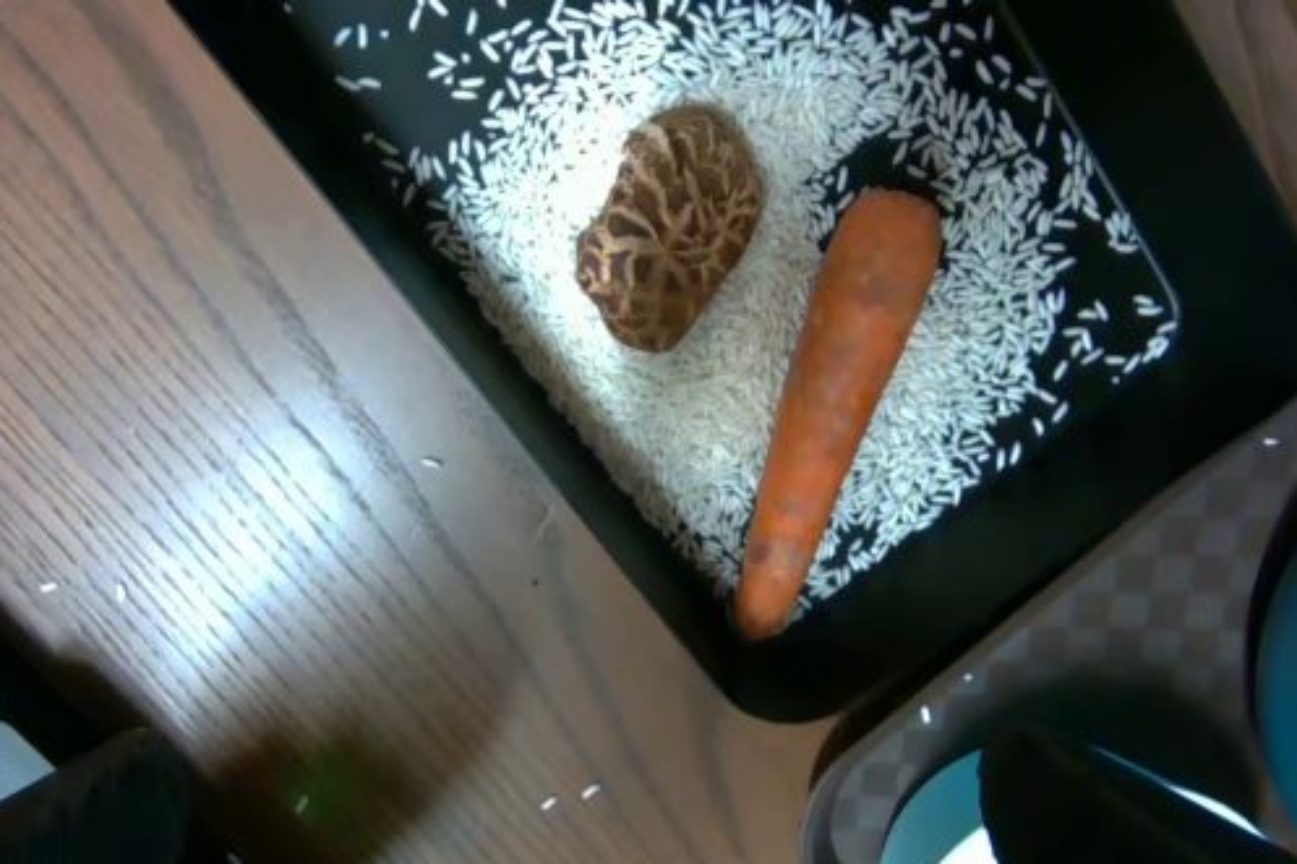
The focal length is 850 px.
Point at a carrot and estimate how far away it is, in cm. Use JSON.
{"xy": [883, 249], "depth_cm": 22.1}
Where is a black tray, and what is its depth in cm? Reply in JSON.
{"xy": [919, 609], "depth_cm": 25.9}
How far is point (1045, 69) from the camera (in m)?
0.236
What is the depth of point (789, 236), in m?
0.245
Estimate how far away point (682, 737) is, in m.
0.284
